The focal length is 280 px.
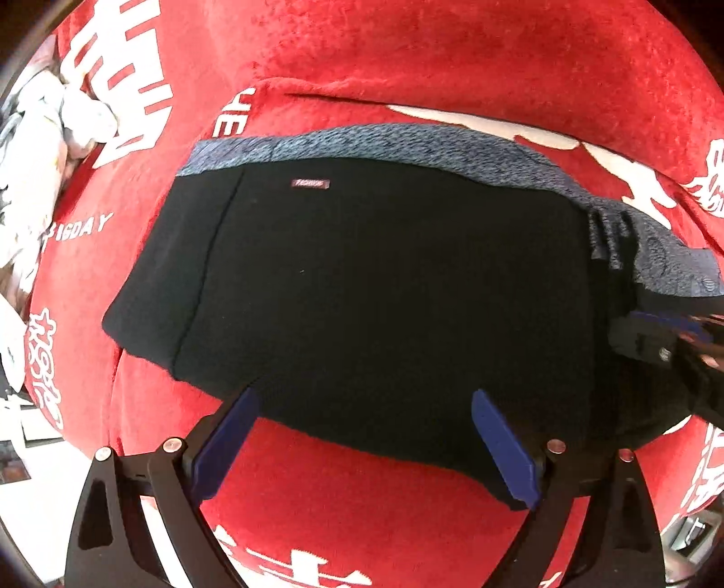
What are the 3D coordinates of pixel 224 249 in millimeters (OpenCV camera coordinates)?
(-79, -34, 144)

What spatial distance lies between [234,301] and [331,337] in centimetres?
5.7

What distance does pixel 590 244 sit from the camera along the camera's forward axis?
0.12 m

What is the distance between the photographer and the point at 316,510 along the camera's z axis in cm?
12.8

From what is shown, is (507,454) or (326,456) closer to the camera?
(507,454)

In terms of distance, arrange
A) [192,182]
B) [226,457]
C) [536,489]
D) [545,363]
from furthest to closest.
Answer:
[192,182] > [545,363] > [226,457] > [536,489]

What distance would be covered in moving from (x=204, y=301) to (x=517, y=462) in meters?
0.16

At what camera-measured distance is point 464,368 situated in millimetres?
121

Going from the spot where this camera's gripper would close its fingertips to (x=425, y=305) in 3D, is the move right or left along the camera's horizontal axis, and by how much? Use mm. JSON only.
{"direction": "right", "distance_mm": 30}

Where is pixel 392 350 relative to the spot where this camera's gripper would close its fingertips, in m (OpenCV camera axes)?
(0.014, -0.015, -0.003)

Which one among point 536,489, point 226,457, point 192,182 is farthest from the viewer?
point 192,182

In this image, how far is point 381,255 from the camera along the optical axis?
5.29 inches

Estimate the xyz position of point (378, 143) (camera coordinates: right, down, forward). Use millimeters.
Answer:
(9, -89, 133)

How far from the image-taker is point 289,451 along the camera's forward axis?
13.6 cm

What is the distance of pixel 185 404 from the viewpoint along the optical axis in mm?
149

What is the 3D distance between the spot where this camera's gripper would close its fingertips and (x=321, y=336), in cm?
2.9

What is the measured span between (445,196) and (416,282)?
5.0 centimetres

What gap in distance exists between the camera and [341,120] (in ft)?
0.64

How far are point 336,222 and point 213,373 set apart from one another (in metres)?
0.10

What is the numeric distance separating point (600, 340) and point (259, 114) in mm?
324

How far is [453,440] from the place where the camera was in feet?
0.38

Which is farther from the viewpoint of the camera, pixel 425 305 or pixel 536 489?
pixel 425 305

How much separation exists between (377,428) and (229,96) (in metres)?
0.35

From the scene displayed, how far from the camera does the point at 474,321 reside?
0.410 feet

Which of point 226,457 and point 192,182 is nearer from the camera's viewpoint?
point 226,457

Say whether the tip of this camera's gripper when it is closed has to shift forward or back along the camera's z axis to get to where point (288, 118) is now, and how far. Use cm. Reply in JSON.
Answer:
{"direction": "forward", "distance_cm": 7.2}

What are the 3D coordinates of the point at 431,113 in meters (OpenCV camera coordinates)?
(0.057, -0.162, 0.188)
